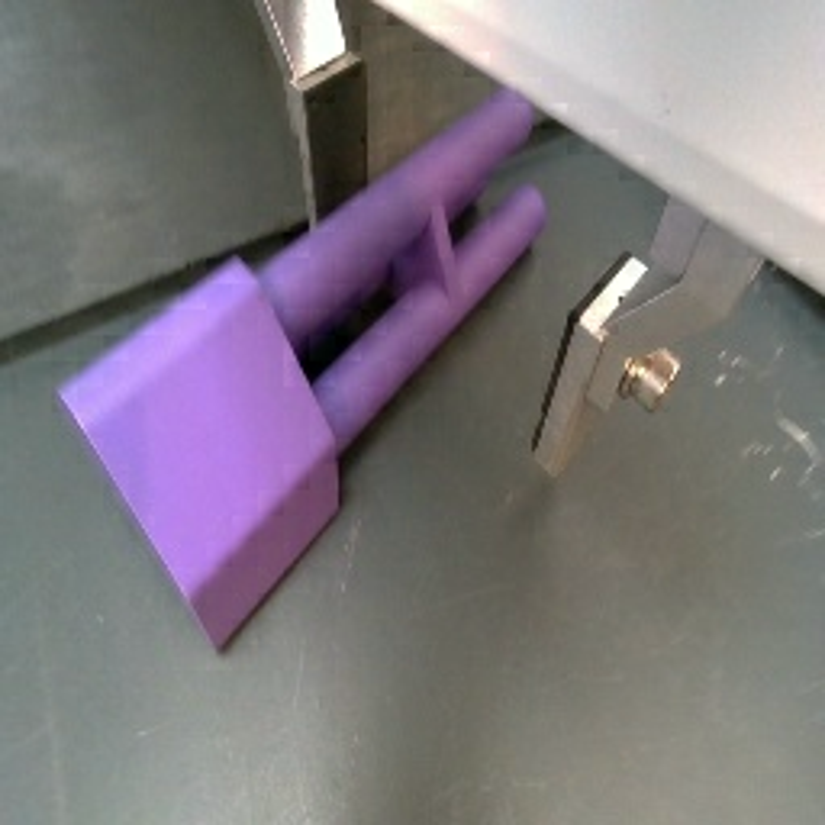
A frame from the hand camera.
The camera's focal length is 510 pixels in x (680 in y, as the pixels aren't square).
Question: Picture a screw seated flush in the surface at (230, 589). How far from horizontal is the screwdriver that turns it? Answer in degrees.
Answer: 1

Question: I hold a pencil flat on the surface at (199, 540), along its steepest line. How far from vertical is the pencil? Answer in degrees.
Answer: 42

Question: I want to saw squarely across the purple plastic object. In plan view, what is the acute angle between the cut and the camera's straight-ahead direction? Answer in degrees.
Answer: 49

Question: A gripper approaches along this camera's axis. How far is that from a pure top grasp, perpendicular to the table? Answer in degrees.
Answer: 36

